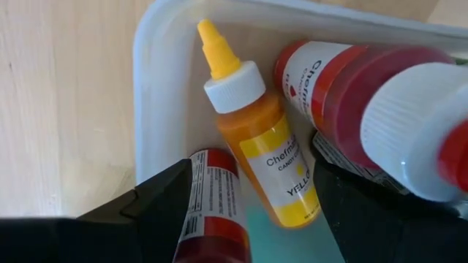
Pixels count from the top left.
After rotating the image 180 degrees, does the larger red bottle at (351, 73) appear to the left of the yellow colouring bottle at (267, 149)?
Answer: yes
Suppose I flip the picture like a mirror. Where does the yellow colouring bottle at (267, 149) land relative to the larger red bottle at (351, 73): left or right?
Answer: right
